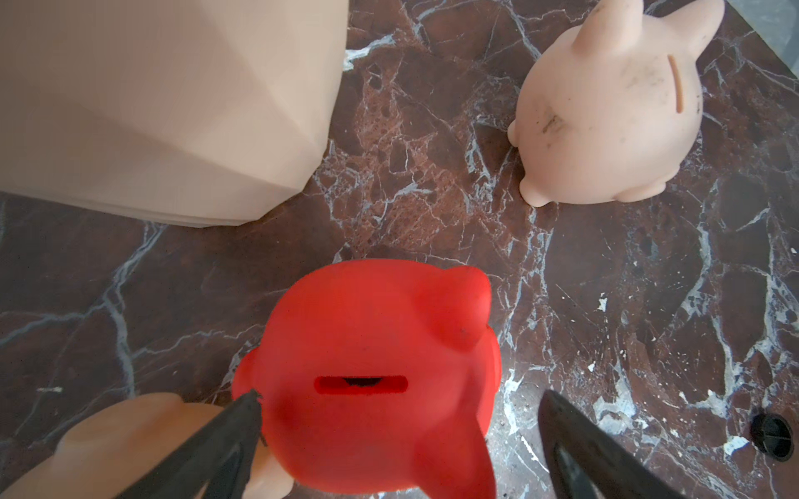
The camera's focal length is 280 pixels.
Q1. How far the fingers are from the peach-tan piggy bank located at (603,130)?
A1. 0.180 meters.

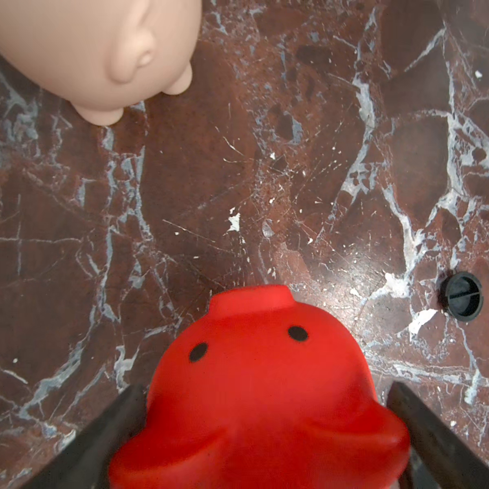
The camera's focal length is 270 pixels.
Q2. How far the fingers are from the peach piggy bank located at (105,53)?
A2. 0.137 meters.

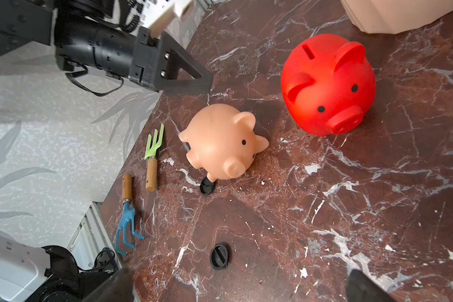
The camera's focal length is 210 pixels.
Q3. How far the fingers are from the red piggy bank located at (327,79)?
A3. 0.201 meters.

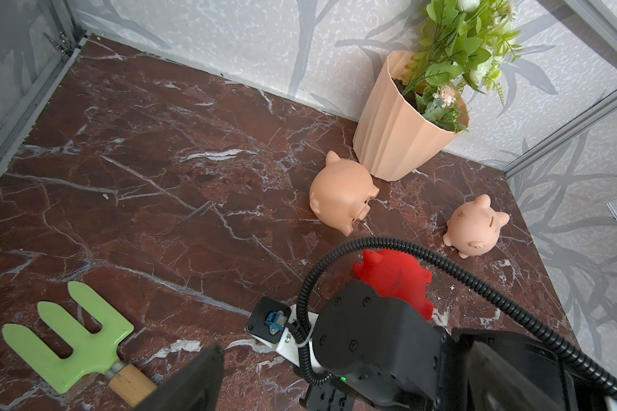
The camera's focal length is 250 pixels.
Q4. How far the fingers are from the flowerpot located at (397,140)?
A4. 0.423 meters.

